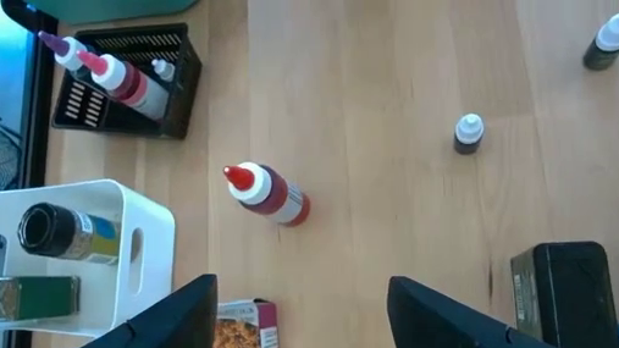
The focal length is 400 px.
Compute the up-down displacement of the small black box at pixel (x=563, y=298) from the gripper's pointing axis in the gripper frame. A rough figure will do. Answer in a sentence.
=> The TCP, moving up or down in the tool frame to center on the small black box at pixel (x=563, y=298), needs to go 2 in down.
To center the gripper on the white bin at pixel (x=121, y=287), go left or right? Answer in a sentence.
=> To grasp the white bin, the jaws have to slide left.
The gripper needs to line up with the small black box at pixel (x=563, y=298); what side-to-side move does that take? A rough figure will do. Answer in a sentence.
=> Lining my fingers up with the small black box at pixel (x=563, y=298) takes a sideways move of 6 in right.
How far away along the pointing direction is the white bin from the gripper fingertips? A rough figure will do. Answer in a sentence.
=> The approach-axis offset between the TCP and the white bin is 8 in.
Given the gripper's current pointing direction, how far ahead of the fingertips is the small black box at pixel (x=563, y=298)? A rough figure will do. Answer in a sentence.
=> Along where the gripper points, the separation between its tips and the small black box at pixel (x=563, y=298) is 3 in.
how far forward must the claw go to be level with the red-capped bottle at pixel (x=267, y=195)
A rough figure will do. Answer in a sentence.
=> The approach-axis offset between the TCP and the red-capped bottle at pixel (x=267, y=195) is 7 in.
